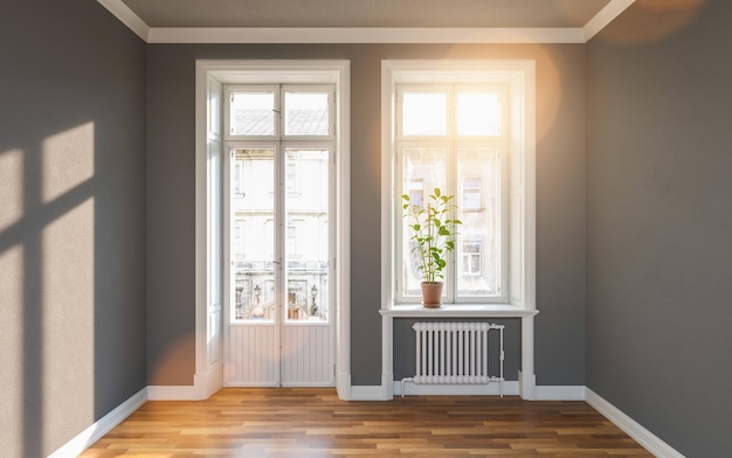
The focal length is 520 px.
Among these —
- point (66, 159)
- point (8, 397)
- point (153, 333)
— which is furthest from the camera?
point (153, 333)

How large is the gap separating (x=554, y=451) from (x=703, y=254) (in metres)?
1.52

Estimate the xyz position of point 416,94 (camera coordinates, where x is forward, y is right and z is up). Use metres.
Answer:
(4.68, 0.46, 1.21)

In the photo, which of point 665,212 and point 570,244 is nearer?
point 665,212

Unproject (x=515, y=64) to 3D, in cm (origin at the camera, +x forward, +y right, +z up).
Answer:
(434, 124, 137)

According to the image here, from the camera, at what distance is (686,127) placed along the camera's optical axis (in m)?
3.03

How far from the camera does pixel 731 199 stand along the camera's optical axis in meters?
2.67

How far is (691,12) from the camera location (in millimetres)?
2992

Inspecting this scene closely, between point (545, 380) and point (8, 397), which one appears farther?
point (545, 380)

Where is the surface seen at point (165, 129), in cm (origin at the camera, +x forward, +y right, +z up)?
(435, -167, 83)

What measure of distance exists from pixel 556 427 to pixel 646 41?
273 cm

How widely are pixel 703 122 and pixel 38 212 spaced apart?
12.3 ft

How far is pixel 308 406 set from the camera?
420 centimetres

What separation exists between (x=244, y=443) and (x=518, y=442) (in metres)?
1.83

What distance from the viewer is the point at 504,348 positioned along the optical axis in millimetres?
4480

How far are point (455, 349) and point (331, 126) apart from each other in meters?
2.23

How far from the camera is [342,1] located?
12.5 ft

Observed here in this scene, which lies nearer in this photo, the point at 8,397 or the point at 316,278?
the point at 8,397

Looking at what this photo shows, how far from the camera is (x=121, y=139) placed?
392cm

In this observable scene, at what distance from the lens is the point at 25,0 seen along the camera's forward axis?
282 cm

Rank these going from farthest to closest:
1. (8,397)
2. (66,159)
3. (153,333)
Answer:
(153,333) → (66,159) → (8,397)

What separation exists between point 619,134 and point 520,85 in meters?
0.98

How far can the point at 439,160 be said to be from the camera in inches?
185
